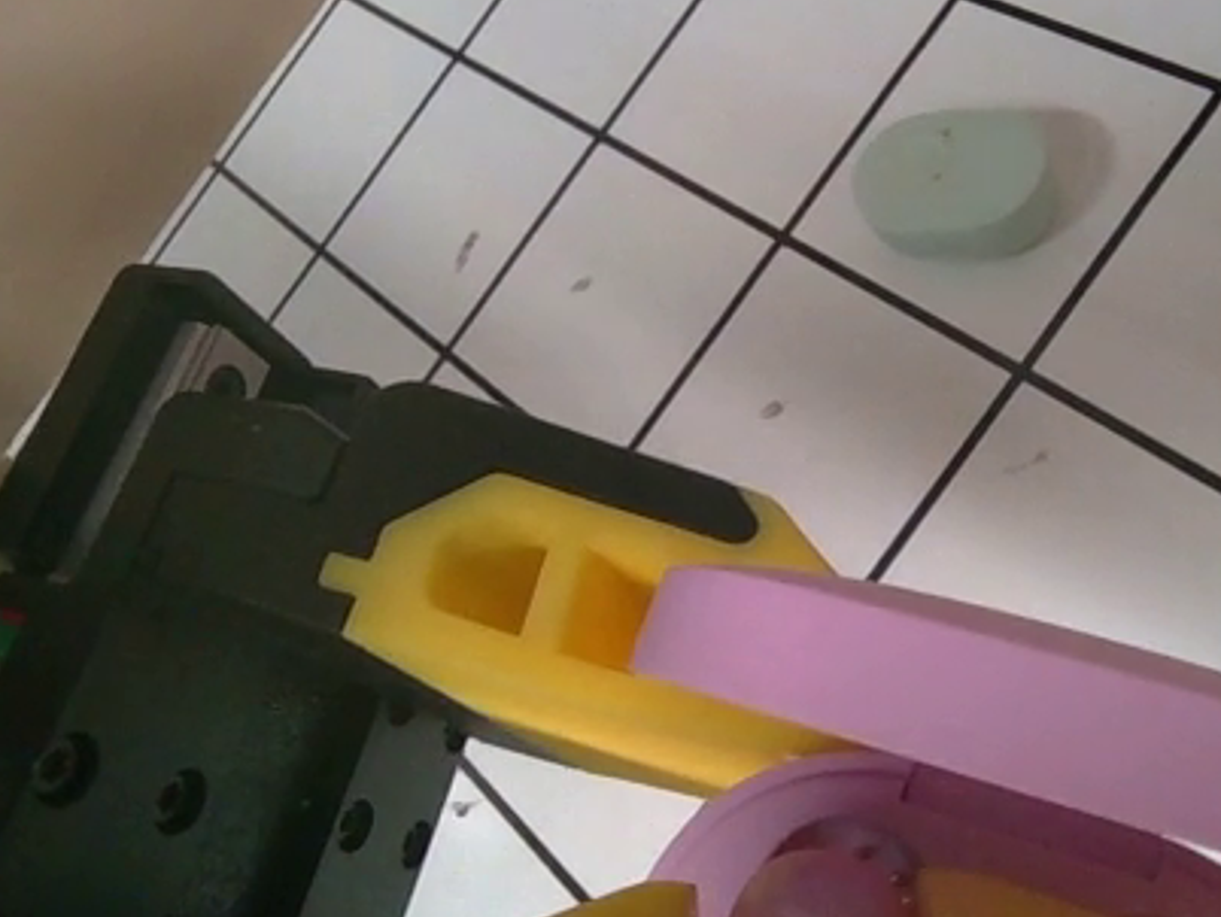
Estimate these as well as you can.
- I need to know whether the closed mint-green oval case @ (958, 183) is too wide for fingers that open to 3 centimeters. Is it?
a) No
b) Yes
- b
- In this photo, would you say the closed mint-green oval case @ (958, 183) is down or up from the bowl @ (1146, 888)?
a) down
b) up
- b
- From where the camera sits, is the closed mint-green oval case @ (958, 183) closer or farther than the bowl @ (1146, 888)?
a) farther
b) closer
- a
- For horizontal centring in the photo, must the bowl @ (1146, 888) travel left or right?
a) left
b) right
- a
